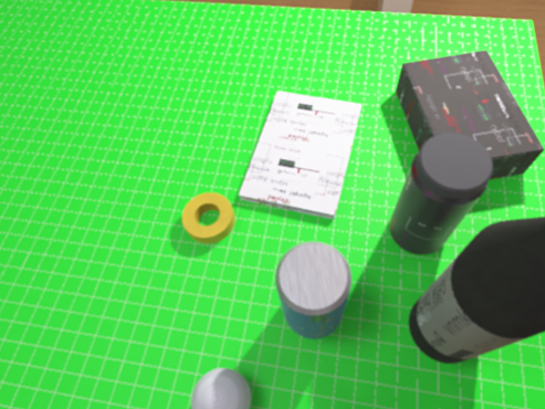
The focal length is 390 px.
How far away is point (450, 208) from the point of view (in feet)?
1.143

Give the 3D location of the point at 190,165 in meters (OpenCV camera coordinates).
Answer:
(-0.113, -0.054, 0.550)

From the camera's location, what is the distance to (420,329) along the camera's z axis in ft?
1.242

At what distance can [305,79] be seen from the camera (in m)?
0.609

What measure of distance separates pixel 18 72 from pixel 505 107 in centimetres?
74.7

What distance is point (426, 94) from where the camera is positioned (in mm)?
503

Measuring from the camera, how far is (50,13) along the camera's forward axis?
74.4 centimetres

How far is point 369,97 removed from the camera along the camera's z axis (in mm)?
579

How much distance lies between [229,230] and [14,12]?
633mm

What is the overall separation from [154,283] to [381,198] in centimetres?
30.1

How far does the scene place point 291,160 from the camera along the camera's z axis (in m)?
0.523

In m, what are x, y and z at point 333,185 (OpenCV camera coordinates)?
(0.079, -0.025, 0.499)

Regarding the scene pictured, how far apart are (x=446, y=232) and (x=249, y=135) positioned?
11.83 inches

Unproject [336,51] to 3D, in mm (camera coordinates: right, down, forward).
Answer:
(105, -247, 632)

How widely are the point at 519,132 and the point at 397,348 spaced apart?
0.975ft

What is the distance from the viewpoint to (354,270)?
17.93 inches

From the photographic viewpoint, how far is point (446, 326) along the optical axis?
318 mm
